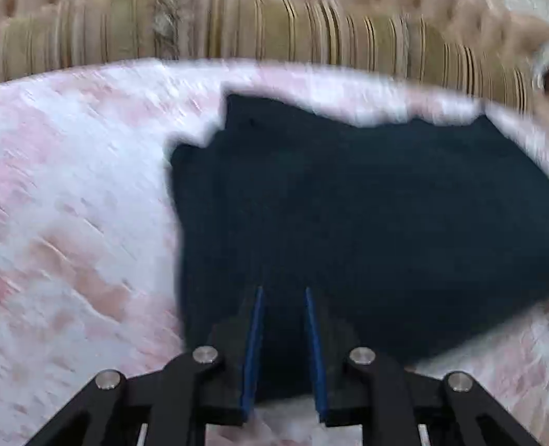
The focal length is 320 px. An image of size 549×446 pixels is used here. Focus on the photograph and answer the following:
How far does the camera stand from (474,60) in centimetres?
65.7

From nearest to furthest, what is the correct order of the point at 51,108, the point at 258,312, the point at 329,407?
the point at 329,407 < the point at 258,312 < the point at 51,108

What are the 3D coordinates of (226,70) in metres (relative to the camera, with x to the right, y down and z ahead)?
(-0.059, -0.182, 0.351)

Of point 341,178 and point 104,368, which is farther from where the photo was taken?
point 341,178

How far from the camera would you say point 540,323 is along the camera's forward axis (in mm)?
166

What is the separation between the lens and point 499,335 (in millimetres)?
158

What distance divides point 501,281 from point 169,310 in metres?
0.198

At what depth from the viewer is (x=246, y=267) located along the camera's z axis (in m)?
0.155

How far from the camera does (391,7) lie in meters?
0.666

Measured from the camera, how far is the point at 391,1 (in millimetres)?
656

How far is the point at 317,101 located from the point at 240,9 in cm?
36.6

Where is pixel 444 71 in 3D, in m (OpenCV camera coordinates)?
(0.426, -0.381, 0.659)

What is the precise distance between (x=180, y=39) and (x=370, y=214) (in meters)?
0.547

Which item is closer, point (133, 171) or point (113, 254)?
point (113, 254)

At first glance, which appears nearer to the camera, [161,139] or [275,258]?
[275,258]

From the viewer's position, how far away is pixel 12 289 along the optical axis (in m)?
0.136

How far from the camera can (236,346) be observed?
0.277 ft

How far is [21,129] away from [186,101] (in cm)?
17.6

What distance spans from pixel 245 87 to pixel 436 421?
33.6cm

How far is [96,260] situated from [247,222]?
0.297ft

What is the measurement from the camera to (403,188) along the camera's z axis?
0.205m

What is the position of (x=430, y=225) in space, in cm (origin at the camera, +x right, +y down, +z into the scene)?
(9.7, 0.2, 18.4)

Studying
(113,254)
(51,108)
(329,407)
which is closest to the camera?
(329,407)
